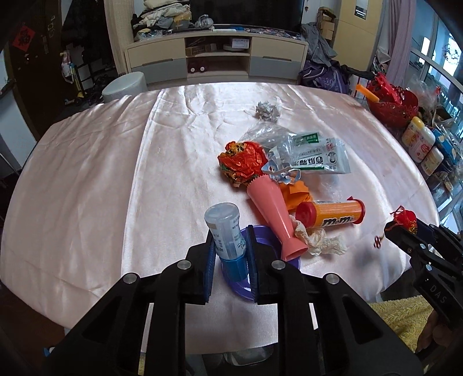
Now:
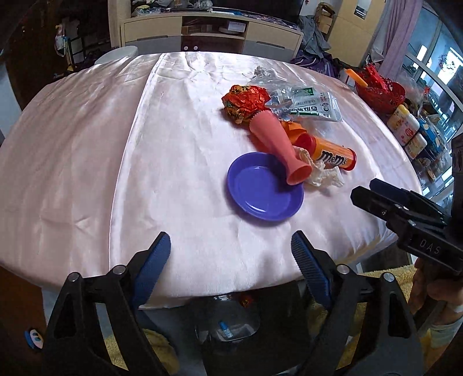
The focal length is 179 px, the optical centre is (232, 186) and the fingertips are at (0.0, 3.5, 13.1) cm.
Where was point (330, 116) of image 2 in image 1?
[337, 169]
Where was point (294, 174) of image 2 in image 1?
[289, 256]
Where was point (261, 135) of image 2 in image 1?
[258, 205]
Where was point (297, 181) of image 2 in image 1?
[294, 257]
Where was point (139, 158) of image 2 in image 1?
[140, 234]
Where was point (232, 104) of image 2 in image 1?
[228, 167]
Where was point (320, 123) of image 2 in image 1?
[326, 176]
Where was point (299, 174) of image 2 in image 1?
[295, 254]
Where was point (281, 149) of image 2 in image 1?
[277, 227]
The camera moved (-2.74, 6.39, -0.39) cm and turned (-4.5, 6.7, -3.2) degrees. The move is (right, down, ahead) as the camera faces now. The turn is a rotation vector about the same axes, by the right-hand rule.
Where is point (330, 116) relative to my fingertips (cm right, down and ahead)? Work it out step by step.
Match in image 1: (337, 169)
Lens distortion: too large to triangulate
Depth ≈ 19.8 cm
Right of the camera ≈ 13.1 cm
Down from the camera ≈ -9.3 cm
From the fingertips = (right, down, depth) - fingertips = (13.1, -9.3, 19.8) - (0.0, 3.5, 13.1) = (13.1, -12.8, 6.7) cm
Between the fingers? no
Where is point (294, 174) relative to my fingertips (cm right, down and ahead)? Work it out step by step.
Match in image 1: (289, 256)
Lens distortion: too large to triangulate
Depth ≈ 15.9 cm
Right of the camera ≈ 5.8 cm
Down from the camera ≈ -1.1 cm
From the fingertips = (right, down, depth) - fingertips = (5.8, -1.1, 15.9) - (0.0, 3.5, 13.1) = (5.8, -4.6, 2.8) cm
Between the fingers? no
